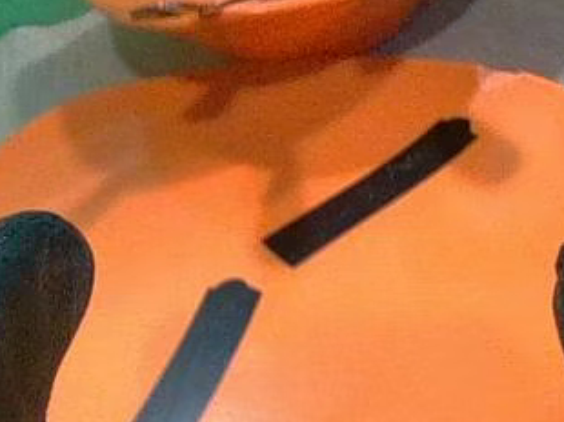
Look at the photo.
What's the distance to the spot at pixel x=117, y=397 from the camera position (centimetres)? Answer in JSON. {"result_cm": 20.0}
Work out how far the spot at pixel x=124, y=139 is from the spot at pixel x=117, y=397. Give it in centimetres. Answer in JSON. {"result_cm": 11.5}
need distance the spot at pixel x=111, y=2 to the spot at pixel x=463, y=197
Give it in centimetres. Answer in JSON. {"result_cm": 15.1}
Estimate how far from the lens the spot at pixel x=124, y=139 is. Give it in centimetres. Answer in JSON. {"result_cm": 28.3}
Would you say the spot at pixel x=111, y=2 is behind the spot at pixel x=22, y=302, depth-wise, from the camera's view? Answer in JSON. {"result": true}
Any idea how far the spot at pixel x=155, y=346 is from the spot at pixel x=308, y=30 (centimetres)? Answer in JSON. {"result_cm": 12.5}
